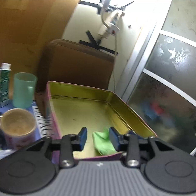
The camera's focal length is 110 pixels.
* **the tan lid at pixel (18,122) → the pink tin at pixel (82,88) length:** 28.5 cm.
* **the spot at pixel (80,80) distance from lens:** 45.7 cm.
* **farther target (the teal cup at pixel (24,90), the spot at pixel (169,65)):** The spot at pixel (169,65).
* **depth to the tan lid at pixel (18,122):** 17.5 cm.
